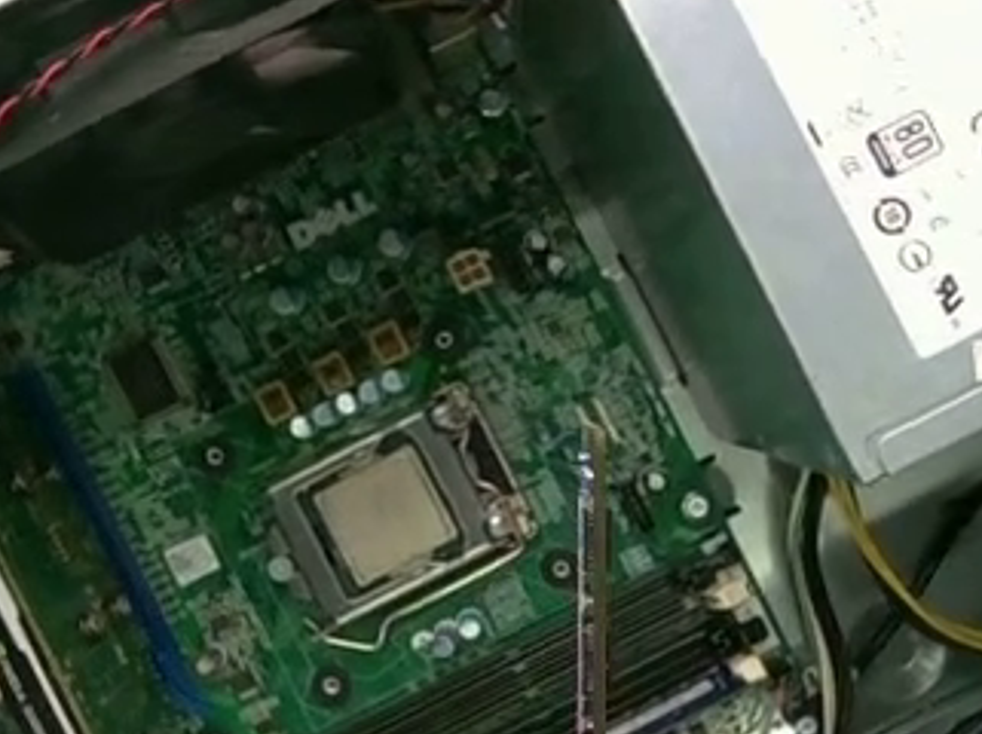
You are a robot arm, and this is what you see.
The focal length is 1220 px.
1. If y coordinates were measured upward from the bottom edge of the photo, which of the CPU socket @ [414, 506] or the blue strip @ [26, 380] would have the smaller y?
The CPU socket.
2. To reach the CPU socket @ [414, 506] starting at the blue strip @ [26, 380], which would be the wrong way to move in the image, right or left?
Left.
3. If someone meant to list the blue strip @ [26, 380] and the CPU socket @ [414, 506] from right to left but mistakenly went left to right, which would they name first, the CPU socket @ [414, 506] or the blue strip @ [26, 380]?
The blue strip.
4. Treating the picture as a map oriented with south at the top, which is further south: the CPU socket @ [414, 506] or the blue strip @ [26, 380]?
The blue strip.
